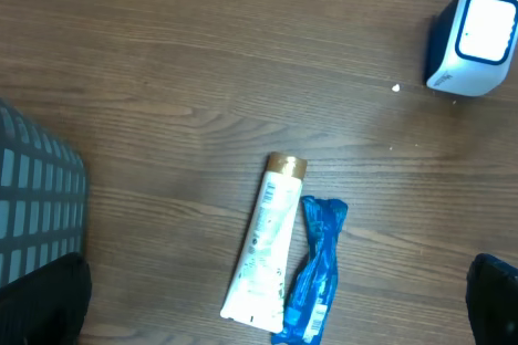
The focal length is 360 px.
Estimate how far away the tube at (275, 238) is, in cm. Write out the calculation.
Actual size ≈ 21.0 cm
Edges: (250, 324), (300, 159)
Size in pixels = √((300 - 250)² + (324 - 159)²) = 172 px
Depth = focal length · actual size / size in pixels = 360 · 21.0 / 172 = 44.0 cm
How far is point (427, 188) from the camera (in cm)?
49.6
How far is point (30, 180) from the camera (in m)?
0.283
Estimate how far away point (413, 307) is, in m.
0.467
